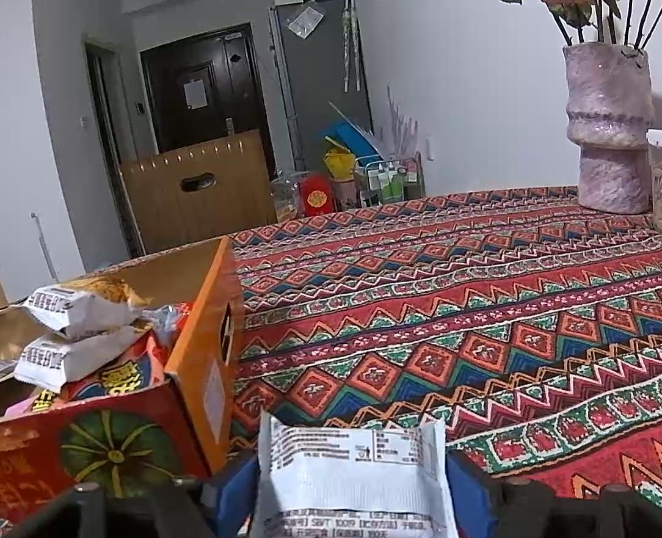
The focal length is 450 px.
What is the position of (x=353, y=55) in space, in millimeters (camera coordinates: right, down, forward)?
(131, -1446, 2821)

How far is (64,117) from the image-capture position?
8.322 feet

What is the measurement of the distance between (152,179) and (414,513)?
1.181 m

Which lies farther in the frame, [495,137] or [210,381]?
[495,137]

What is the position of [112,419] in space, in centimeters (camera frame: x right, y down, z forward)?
(-8.6, 5.5, 15.5)

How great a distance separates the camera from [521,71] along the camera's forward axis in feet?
3.197

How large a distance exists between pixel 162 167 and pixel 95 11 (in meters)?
3.206

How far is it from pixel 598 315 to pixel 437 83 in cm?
149.8

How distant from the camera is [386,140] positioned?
259.0cm

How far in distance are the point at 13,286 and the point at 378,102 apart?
2.635 m

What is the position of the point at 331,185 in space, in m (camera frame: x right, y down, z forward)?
(0.002, -0.390, 2.110)

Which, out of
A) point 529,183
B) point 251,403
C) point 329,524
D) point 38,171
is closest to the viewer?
point 329,524

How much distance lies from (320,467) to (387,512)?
2.3 centimetres

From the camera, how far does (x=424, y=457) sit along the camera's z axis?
4.81 inches

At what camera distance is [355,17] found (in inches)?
106.64

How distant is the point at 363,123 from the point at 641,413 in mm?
2969

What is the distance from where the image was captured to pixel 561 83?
2.701 feet

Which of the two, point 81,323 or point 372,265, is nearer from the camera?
point 81,323

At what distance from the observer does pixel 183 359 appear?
171 millimetres

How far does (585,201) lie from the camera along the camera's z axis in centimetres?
56.8

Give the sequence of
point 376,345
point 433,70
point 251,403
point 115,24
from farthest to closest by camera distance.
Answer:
1. point 115,24
2. point 433,70
3. point 376,345
4. point 251,403

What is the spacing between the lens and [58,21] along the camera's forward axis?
7.902ft

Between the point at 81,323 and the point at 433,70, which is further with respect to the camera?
the point at 433,70
